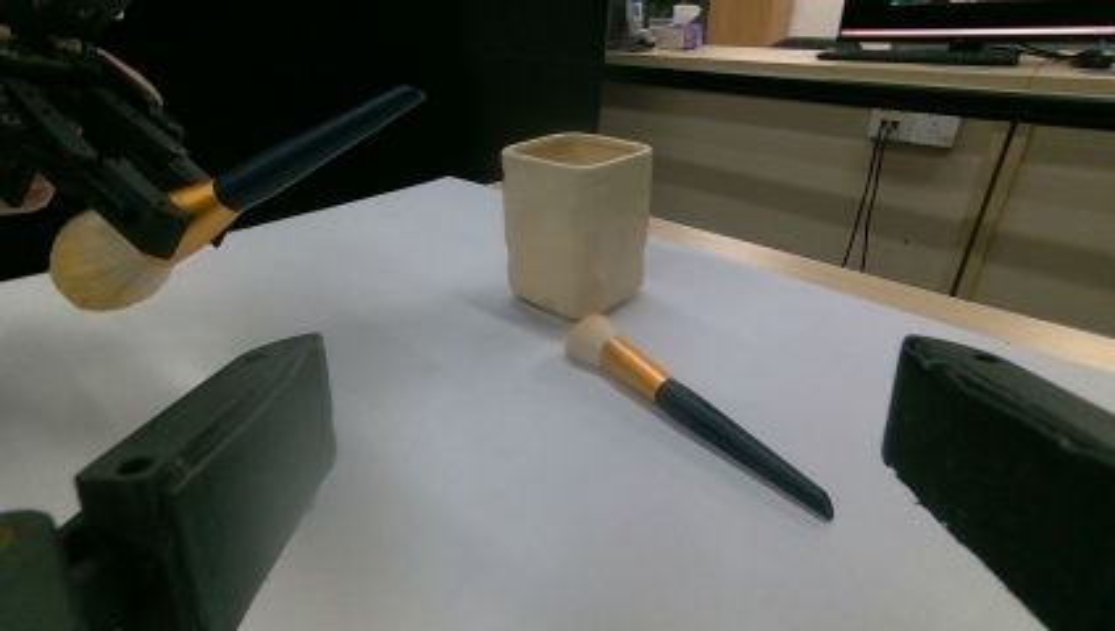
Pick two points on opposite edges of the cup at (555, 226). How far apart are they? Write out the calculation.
True size ≈ 9.4 cm
Edge pixels: (506, 226), (645, 226)
Size in pixels = 645 - 506 = 139 px
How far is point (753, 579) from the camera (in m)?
0.216
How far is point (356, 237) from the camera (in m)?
0.540
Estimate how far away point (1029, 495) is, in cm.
6.6
